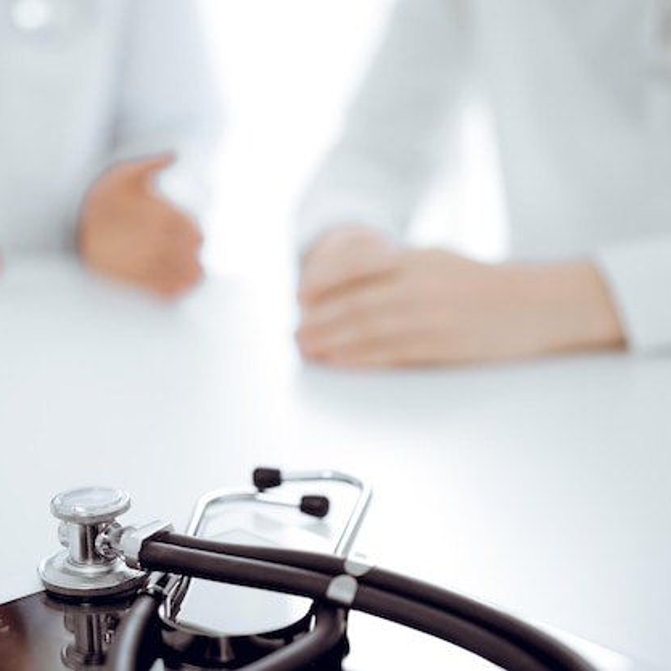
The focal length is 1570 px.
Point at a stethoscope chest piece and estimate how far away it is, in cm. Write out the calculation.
Location: (86, 546)
Edge pixels: (87, 597), (89, 488)
Apparent size = √((89 − 87)² + (597 − 488)²) = 109 px
Real size ≈ 3.8 cm
Distance = focal length × real size / apparent size = 1570 × 3.8 / 109 = 54.7 cm
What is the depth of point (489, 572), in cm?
58.9
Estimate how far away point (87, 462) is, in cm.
68.3
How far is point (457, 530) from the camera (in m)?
0.619
